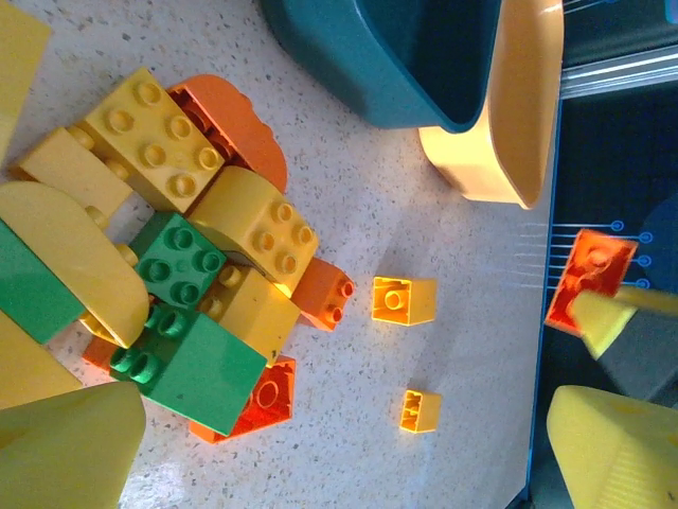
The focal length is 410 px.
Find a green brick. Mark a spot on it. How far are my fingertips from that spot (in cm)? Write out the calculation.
Where the fingertips would meet: at (344, 405), depth ≈ 9.3 cm
Green brick: at (186, 363), depth ≈ 13.8 cm
Ahead = object depth − fingertip depth = 13.8 − 9.3 = 4.5 cm
Right of the fingertips ≈ -5.2 cm
Down from the fingertips ≈ 0.2 cm
Straight-line distance = √(ahead² + right² + down²) = √(4.5² + (-5.2)² + 0.2²) = 6.9 cm
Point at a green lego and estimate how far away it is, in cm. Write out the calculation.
Position in the image: (180, 264)
Opposite edges: (139, 233), (207, 288)
Size in pixels = √((207 − 139)² + (288 − 233)²) = 87 px
Actual size ≈ 3.5 cm
Distance = focal length × actual size ÷ size in pixels = 410 × 3.5 ÷ 87 = 16.5 cm
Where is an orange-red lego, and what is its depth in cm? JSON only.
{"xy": [599, 260], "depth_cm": 26.4}
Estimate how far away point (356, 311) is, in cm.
29.1
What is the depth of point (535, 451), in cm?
69.1
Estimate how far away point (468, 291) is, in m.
0.441
